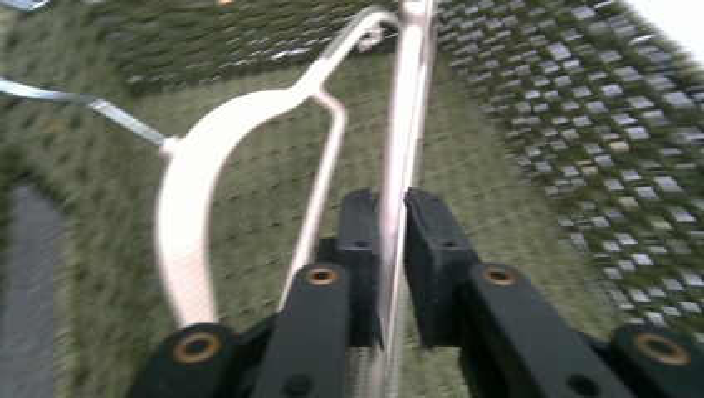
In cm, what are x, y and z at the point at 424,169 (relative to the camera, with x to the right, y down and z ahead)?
(5.0, -2.0, 24.9)

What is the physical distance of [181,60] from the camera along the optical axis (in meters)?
0.257

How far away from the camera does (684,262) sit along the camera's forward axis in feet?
0.559

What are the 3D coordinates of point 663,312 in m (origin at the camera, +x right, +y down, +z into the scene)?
(0.161, 0.059, 0.185)

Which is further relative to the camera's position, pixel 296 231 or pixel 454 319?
pixel 296 231

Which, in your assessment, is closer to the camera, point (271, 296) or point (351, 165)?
point (271, 296)

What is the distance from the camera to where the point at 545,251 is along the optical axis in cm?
22.6

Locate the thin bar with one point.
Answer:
(397, 125)

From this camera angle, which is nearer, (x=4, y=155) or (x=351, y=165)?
(x=4, y=155)

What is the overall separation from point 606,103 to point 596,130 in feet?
0.049

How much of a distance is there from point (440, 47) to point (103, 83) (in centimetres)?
24.7

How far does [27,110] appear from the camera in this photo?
0.129 m

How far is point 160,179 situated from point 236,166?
0.158 feet

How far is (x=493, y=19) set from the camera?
241 mm

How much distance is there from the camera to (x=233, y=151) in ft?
0.804

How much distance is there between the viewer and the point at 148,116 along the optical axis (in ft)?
0.832

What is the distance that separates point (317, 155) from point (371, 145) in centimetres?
3.9

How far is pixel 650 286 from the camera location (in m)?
0.188
